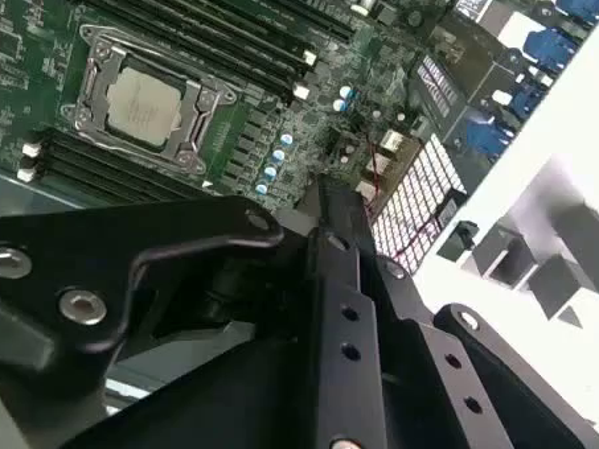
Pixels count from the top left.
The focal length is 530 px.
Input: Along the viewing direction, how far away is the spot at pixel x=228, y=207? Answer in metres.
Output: 0.115 metres
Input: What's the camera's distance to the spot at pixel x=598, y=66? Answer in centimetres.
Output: 17.6 centimetres
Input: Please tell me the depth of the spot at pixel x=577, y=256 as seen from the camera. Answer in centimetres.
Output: 37.2 centimetres
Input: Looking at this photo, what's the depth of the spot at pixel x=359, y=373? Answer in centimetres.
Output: 8.1 centimetres
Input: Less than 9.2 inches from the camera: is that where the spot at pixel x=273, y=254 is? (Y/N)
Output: Y
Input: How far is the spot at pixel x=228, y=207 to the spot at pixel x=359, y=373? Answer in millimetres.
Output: 50 millimetres
